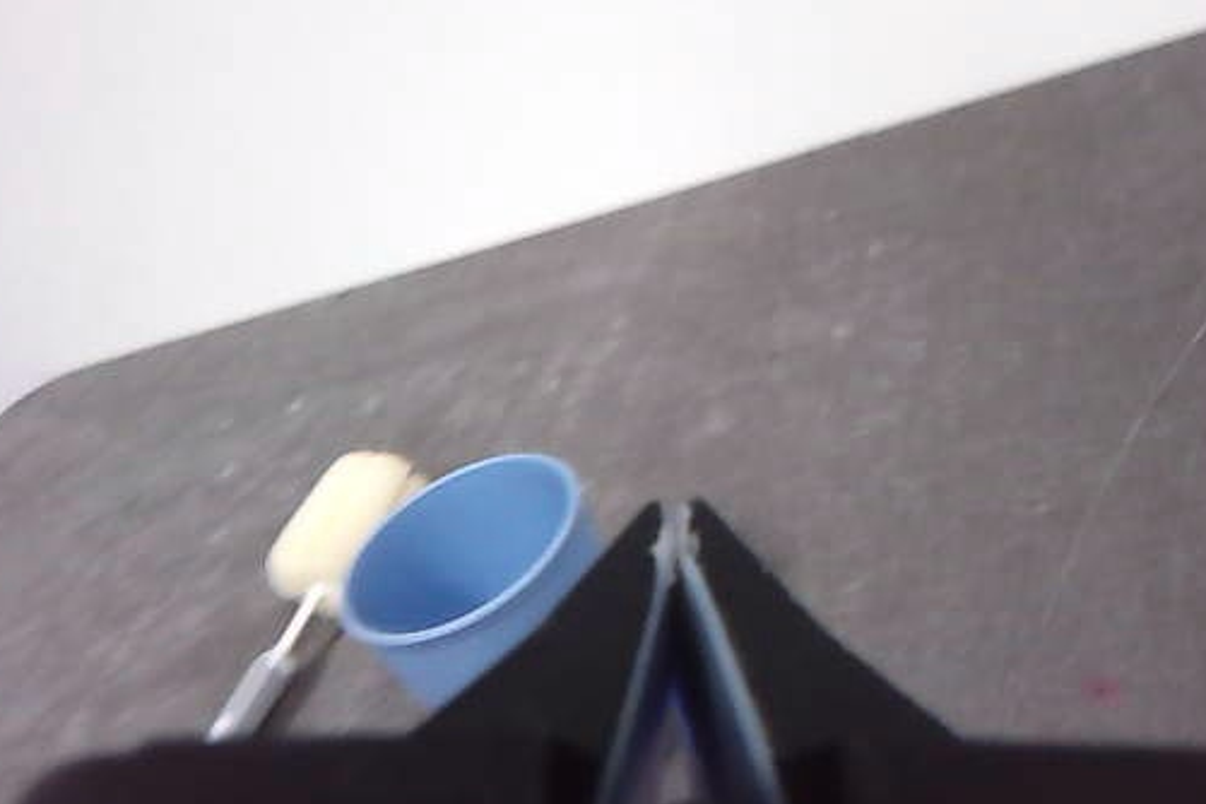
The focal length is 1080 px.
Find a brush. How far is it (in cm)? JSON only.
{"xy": [323, 552], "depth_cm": 52.5}
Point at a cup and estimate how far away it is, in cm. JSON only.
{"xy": [460, 576], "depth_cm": 38.0}
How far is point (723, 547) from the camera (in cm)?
11.5
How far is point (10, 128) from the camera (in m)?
0.899
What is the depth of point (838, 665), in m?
0.091
